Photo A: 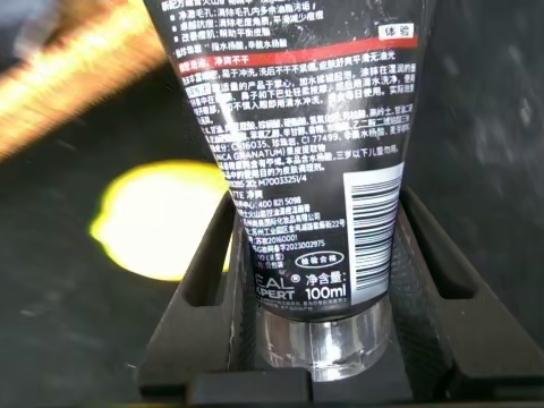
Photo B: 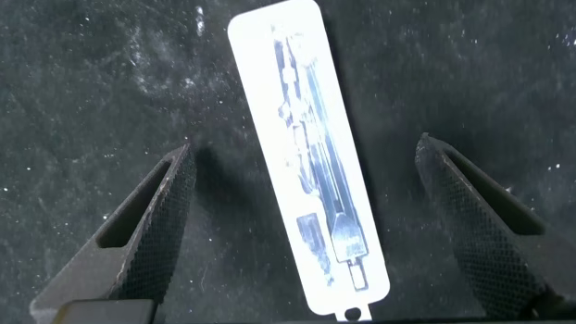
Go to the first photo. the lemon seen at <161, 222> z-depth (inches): 7.1
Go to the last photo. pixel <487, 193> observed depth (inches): 3.5
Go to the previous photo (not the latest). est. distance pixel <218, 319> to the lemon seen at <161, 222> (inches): 4.5
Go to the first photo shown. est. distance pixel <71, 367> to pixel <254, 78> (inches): 10.9
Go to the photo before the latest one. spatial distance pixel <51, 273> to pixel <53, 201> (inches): 2.0
